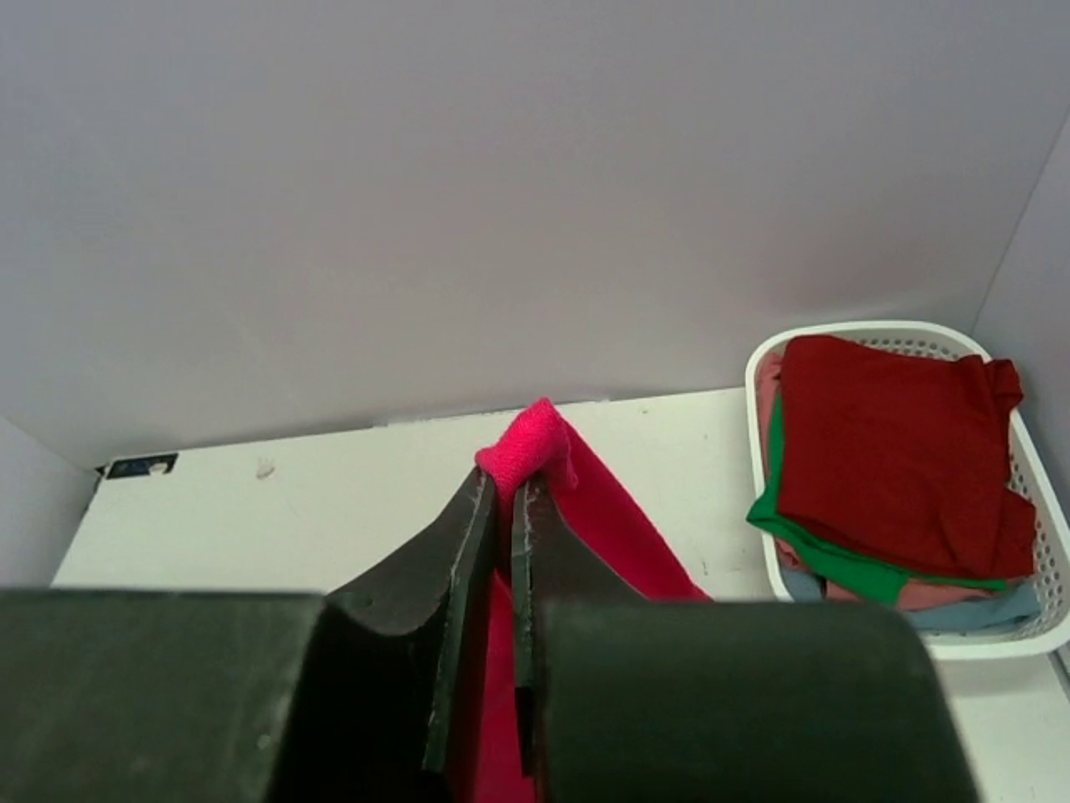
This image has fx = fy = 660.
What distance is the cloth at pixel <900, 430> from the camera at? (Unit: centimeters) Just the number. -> 62.0
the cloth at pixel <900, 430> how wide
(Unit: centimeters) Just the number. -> 20.7
